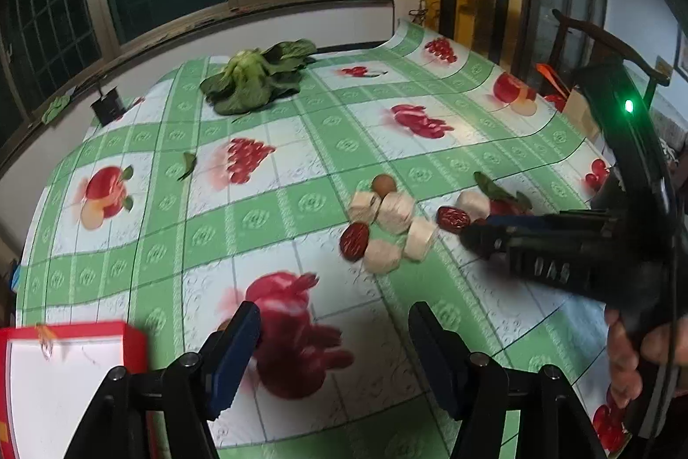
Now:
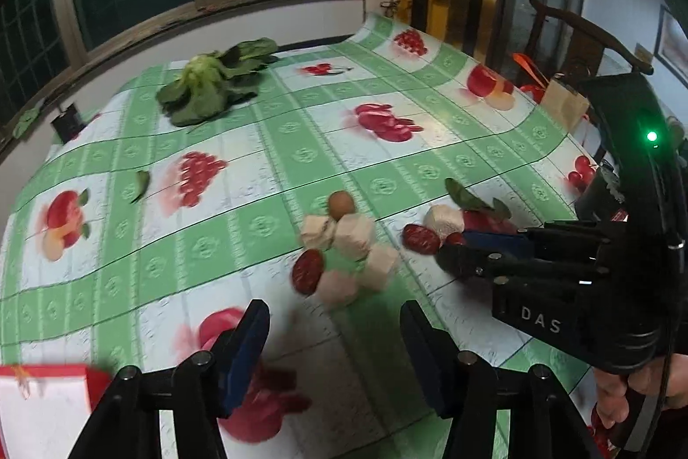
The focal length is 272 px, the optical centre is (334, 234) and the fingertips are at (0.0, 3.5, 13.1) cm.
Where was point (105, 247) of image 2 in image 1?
[148, 219]
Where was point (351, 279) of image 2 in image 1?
[395, 247]
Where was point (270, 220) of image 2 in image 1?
[318, 198]
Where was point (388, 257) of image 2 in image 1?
[428, 229]
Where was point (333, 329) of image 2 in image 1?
[377, 291]
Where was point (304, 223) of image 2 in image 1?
[352, 200]
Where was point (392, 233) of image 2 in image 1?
[428, 214]
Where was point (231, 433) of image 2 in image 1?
[273, 389]
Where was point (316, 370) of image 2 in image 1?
[360, 329]
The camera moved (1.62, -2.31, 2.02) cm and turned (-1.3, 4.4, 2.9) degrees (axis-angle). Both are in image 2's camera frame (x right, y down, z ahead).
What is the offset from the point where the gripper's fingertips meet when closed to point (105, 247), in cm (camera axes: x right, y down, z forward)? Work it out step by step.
Match in image 1: (148, 219)
Lens distortion: too large to triangulate
Depth by eye ≈ 19.3 cm
Right of the camera ≈ -22.3 cm
Down from the camera ≈ 1.3 cm
Offset = (right, down, depth) − fingertips = (-22.3, 1.3, 19.3) − (0.0, 3.5, 13.1) = (-22.3, -2.2, 6.2) cm
Between the fingers? no
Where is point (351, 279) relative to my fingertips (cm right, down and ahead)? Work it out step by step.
Match in image 1: (395, 247)
Lens distortion: small
Without the rotation = (395, 247) rotated by (1.3, -4.4, -2.9) degrees = (374, 238)
Disparity in y = 238 − 279 = -41 px
Pixels from centre = 238 − 234 = 4 px
Depth = (focal length × move down − pixels from centre × move ahead) / disparity = (272 × (-2.31) − 4 × 2.02) / (-41) = (-628.32 − 8.08) / (-41) = -636.4 / (-41) = 15.5 cm
Right of the camera = (x − centre x) × depth / focal length = (351 − 334) × 15.5 / 272 = 1.0 cm
Down from the camera = (y − centre y) × depth / focal length = (279 − 234) × 15.5 / 272 = 2.6 cm
Offset = (right, down, depth) − fingertips = (1.0, 2.6, 15.5) − (0.0, 3.5, 13.1) = (1.0, -0.9, 2.4) cm
Between the fingers? no
